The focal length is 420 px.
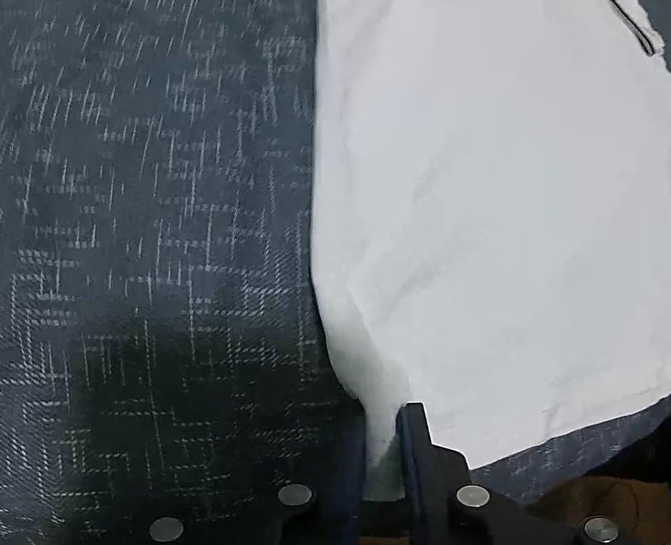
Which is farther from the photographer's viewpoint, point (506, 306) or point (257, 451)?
point (506, 306)

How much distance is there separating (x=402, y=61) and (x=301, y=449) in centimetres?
16.6

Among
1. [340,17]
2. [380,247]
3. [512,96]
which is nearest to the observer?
[380,247]

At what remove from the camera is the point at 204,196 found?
131mm

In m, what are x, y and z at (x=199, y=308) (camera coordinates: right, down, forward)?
(-0.041, 0.010, 0.122)

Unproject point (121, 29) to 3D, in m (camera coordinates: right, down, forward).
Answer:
(-0.088, -0.098, 0.133)

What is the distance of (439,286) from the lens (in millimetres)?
152

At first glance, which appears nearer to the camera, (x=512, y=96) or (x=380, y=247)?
(x=380, y=247)

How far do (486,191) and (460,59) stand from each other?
78mm

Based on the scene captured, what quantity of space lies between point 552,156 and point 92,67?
22.2cm

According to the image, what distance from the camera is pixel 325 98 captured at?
0.514 ft

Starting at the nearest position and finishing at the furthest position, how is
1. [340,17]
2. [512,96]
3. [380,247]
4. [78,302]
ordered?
[78,302], [380,247], [340,17], [512,96]

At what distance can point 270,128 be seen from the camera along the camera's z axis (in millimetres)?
146

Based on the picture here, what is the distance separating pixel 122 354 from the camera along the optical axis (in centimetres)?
11.0

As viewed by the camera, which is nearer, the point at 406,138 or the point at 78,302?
the point at 78,302

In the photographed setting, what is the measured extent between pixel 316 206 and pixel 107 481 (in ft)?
0.365

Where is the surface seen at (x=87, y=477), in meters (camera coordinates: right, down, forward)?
(-0.074, 0.057, 0.095)

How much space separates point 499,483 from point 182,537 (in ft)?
0.429

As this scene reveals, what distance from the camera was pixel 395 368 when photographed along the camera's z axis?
0.135 m

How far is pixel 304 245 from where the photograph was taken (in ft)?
0.457

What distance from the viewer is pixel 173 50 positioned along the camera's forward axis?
14.0 centimetres

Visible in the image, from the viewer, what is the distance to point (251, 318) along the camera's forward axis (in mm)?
128

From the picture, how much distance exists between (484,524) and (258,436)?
0.074 metres
